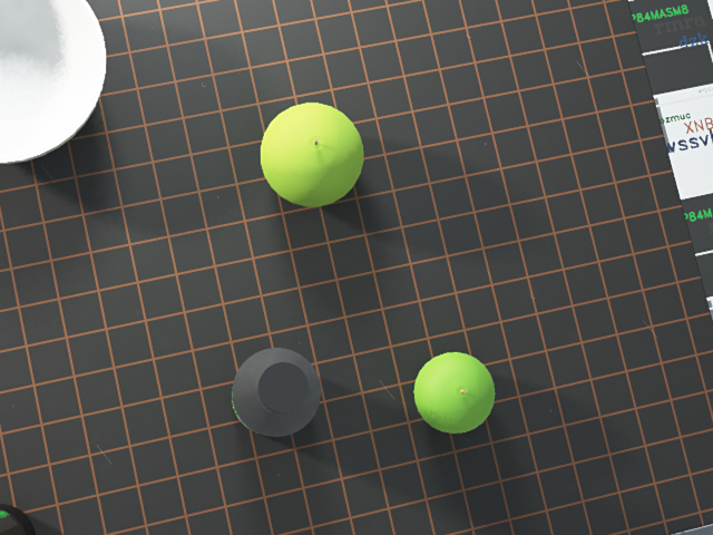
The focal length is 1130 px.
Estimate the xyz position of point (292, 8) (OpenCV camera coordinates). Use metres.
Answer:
(-0.054, -0.217, 0.948)

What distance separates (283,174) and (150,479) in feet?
0.851

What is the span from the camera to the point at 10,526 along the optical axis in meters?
0.795

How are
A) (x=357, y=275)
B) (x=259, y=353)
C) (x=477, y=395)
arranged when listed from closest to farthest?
(x=259, y=353) → (x=477, y=395) → (x=357, y=275)

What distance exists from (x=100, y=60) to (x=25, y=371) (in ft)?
0.816

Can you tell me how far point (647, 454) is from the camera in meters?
0.929

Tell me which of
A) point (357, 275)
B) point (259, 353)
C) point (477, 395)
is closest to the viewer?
point (259, 353)

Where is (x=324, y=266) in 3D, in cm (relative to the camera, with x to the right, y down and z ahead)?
(-2.6, 0.0, 92.1)

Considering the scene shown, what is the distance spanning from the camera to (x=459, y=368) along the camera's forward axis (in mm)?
867

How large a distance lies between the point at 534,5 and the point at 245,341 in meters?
0.380

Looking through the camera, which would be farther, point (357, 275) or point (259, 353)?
point (357, 275)

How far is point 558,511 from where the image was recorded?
91.4 cm

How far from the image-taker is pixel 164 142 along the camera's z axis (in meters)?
0.920

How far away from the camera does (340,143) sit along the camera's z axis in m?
0.862

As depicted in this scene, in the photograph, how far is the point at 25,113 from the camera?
0.906 metres

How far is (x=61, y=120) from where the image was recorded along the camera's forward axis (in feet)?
2.949

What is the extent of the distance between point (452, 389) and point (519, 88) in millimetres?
272

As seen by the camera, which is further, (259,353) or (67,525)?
(67,525)

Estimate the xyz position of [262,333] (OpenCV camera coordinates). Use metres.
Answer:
(-0.076, 0.053, 0.907)

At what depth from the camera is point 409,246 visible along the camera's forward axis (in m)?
0.931

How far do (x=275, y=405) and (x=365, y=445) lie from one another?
24.7 centimetres

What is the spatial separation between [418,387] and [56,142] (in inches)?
13.08
